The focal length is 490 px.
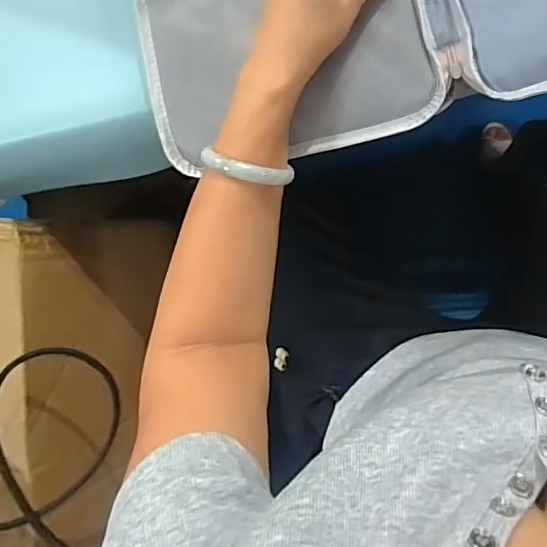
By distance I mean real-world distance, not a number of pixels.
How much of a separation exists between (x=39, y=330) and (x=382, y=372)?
1.046ft

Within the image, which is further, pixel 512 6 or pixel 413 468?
pixel 512 6

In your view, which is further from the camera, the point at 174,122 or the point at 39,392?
the point at 39,392

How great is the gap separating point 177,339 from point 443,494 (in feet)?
0.605

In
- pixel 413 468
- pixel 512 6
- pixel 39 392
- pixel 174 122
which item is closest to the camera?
pixel 413 468

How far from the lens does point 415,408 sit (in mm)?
282

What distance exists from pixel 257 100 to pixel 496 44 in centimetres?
18.3

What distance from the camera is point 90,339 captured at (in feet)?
1.826

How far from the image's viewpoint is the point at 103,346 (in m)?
0.570

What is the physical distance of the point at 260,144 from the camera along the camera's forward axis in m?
0.332

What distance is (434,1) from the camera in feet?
1.067

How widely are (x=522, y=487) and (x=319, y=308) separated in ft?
1.155

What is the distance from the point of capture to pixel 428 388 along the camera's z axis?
0.298 meters

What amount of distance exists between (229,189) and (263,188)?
0.023m

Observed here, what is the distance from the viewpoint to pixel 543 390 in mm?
275

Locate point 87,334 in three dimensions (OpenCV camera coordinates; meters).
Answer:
(-0.174, 0.049, 0.553)

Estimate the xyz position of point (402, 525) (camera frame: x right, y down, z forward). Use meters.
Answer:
(0.060, 0.105, 0.236)

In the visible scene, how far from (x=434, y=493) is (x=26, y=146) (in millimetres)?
425

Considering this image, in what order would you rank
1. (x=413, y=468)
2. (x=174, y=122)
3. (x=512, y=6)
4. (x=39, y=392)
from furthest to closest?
(x=39, y=392) > (x=174, y=122) > (x=512, y=6) > (x=413, y=468)

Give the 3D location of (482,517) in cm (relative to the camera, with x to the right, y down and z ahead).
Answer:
(9.7, 10.5, 23.4)

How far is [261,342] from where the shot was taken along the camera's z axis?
384mm

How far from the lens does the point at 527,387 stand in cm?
28.0
